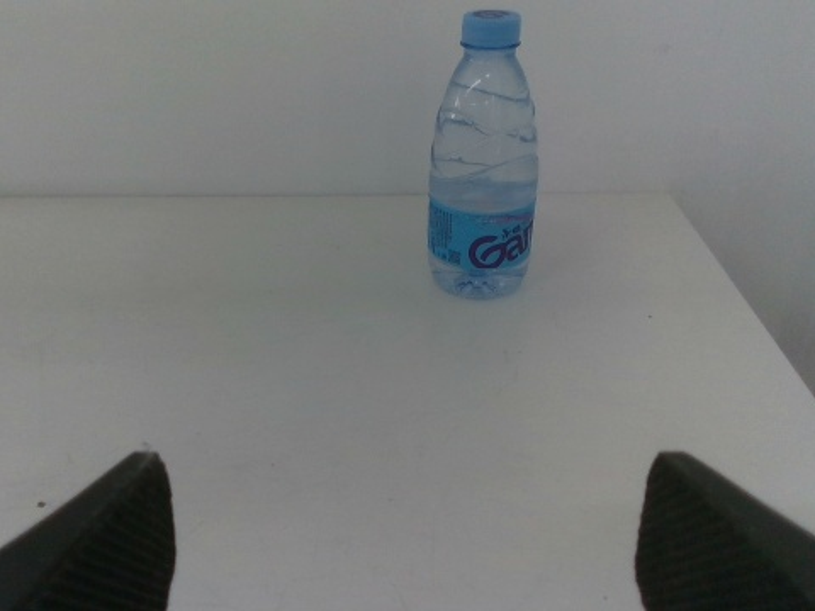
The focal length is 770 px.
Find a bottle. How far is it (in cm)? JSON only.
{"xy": [486, 129], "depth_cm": 43.2}
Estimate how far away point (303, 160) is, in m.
0.612
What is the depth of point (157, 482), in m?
0.110
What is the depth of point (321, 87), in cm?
58.1
